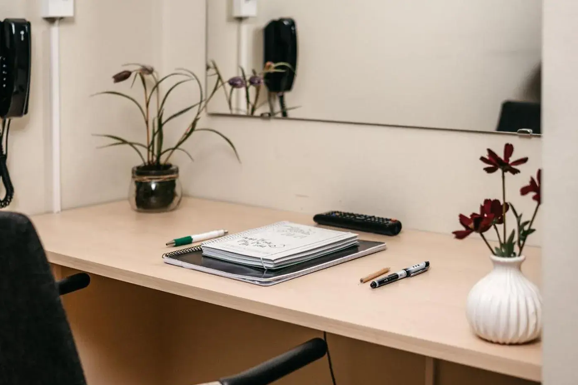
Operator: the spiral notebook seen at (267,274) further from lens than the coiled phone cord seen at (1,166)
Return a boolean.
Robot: false
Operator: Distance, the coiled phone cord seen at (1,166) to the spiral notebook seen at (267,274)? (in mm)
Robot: It's about 671 millimeters.
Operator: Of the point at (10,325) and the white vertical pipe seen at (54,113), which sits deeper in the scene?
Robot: The white vertical pipe seen at (54,113) is the more distant one.
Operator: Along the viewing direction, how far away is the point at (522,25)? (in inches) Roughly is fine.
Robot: Roughly 82 inches.
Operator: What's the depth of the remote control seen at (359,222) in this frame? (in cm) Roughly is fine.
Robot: The camera is 223 centimeters from the remote control seen at (359,222).
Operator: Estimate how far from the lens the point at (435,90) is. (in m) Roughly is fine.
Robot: About 2.21 meters.
